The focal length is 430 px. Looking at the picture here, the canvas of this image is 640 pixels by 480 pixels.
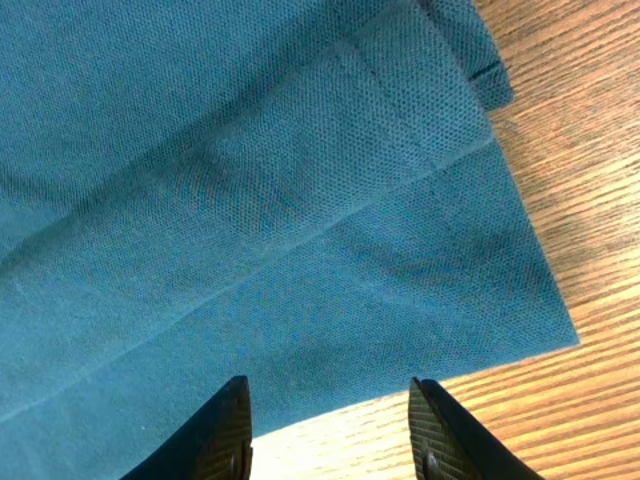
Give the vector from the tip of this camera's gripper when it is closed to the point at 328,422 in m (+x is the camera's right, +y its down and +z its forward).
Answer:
(0.000, 0.045, 0.094)

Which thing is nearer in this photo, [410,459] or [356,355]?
[356,355]

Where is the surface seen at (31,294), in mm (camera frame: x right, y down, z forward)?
(-115, 22, 177)

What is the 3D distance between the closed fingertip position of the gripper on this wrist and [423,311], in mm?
67

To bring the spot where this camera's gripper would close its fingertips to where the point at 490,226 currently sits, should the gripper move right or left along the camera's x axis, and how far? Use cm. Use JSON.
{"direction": "right", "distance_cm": 5.0}

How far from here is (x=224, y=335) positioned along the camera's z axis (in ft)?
0.568

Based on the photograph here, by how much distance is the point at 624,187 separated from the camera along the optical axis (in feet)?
0.418

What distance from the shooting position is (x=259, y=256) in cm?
15.1

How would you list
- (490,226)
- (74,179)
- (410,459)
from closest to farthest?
(490,226), (74,179), (410,459)

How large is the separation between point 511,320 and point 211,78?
0.127m

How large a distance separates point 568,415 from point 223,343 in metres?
0.140

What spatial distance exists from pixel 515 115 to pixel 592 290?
67 millimetres

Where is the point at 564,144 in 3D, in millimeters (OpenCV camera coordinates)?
(73, -29, 125)

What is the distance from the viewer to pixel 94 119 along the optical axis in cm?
14.7

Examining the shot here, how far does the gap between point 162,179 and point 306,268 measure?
0.057 meters

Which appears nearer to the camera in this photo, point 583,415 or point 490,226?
point 490,226

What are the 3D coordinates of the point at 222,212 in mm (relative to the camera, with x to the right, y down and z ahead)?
(-32, -9, 144)

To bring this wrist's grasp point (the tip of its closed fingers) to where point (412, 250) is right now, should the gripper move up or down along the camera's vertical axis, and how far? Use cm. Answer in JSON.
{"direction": "up", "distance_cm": 3.1}

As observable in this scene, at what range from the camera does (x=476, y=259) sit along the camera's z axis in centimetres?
14.0

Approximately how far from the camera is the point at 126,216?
0.505ft

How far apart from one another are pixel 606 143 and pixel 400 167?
0.062 m

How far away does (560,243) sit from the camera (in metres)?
0.138

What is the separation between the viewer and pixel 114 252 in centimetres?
16.0

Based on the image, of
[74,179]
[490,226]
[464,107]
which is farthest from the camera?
[74,179]

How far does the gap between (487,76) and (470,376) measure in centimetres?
11.1

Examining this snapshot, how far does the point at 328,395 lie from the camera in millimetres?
177

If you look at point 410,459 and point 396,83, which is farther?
point 410,459
